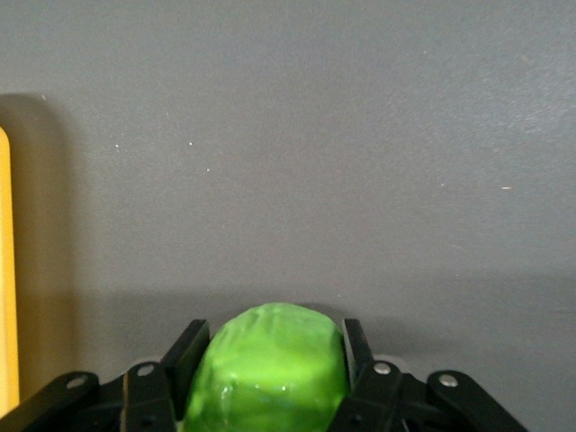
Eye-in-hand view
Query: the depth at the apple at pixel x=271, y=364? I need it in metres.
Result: Its depth is about 0.119 m.
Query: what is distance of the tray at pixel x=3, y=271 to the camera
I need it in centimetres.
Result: 17.1 cm.
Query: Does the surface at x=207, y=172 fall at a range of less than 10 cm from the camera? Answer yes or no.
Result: No.
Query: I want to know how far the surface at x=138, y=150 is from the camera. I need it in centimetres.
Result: Depth: 19.2 cm.
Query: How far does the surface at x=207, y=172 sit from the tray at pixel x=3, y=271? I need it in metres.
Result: roughly 0.112 m
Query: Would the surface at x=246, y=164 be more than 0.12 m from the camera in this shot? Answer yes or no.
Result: Yes.
